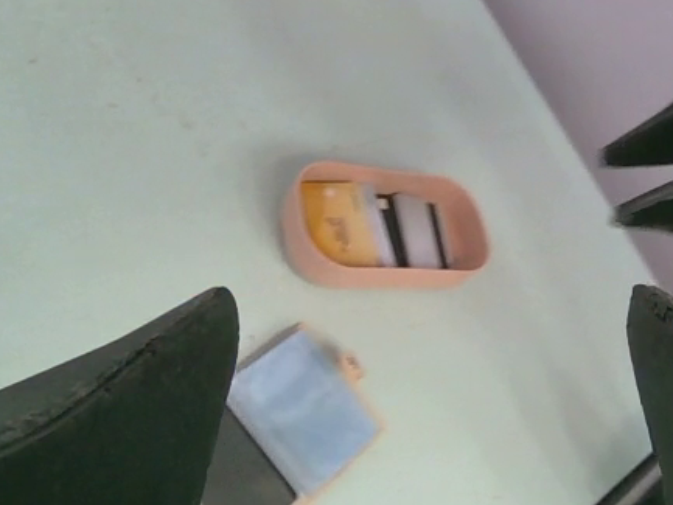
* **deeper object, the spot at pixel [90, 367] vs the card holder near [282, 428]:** card holder near [282, 428]
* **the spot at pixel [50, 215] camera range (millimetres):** 483
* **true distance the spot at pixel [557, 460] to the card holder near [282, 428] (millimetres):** 264
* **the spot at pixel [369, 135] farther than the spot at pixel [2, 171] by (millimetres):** 180
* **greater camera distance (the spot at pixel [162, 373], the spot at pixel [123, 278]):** spot at pixel [123, 278]
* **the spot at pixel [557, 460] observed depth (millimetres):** 582
